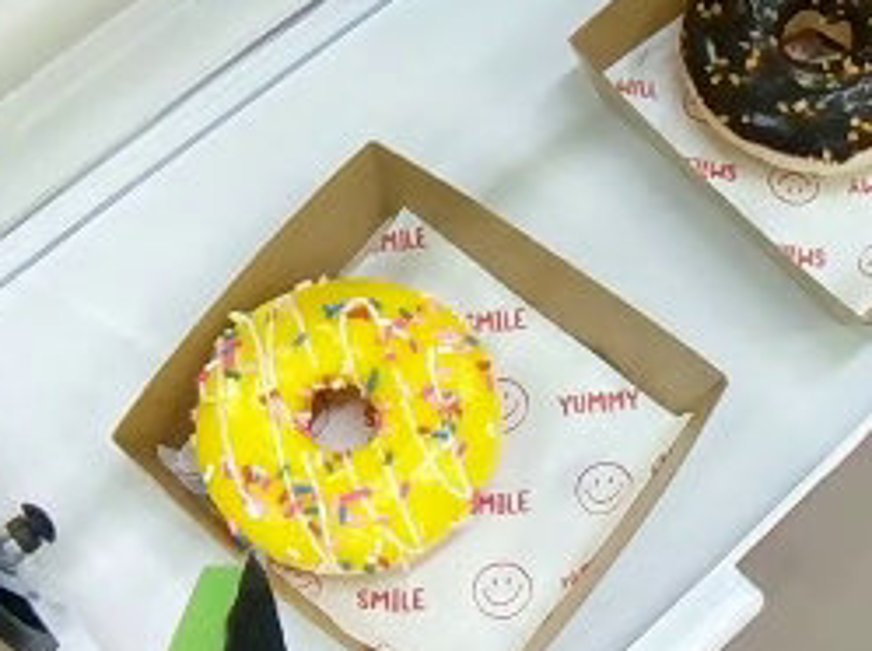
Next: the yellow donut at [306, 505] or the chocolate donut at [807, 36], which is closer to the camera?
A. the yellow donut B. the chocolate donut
A.
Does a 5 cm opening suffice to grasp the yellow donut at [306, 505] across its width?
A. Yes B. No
B.
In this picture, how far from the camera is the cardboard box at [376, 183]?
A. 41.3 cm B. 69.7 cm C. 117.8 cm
A.
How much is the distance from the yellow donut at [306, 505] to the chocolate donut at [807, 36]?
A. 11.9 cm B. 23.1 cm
B.
